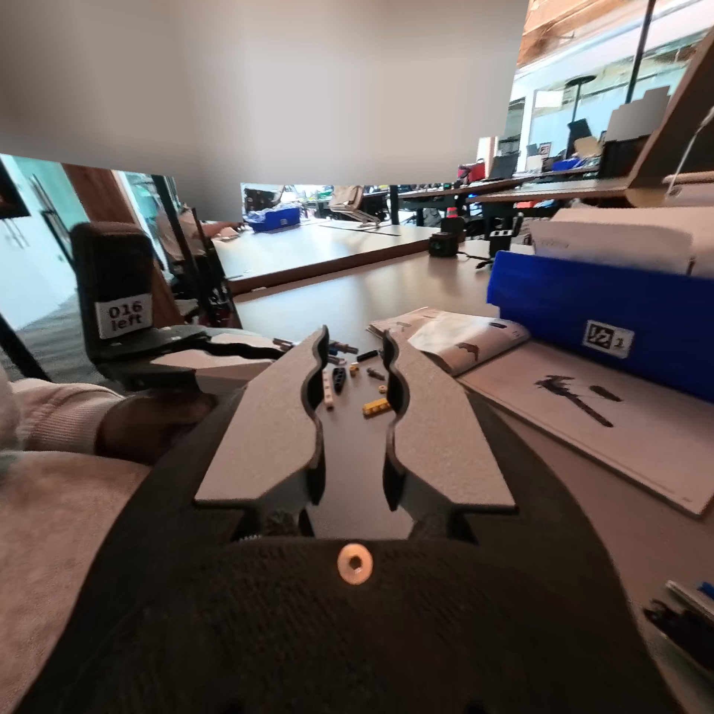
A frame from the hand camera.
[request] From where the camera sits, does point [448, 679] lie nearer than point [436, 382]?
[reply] Yes
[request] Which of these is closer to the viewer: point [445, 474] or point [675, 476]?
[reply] point [445, 474]
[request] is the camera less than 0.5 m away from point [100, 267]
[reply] Yes
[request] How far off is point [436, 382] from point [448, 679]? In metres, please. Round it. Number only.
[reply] 0.07
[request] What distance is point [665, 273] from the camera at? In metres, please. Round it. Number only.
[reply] 0.24
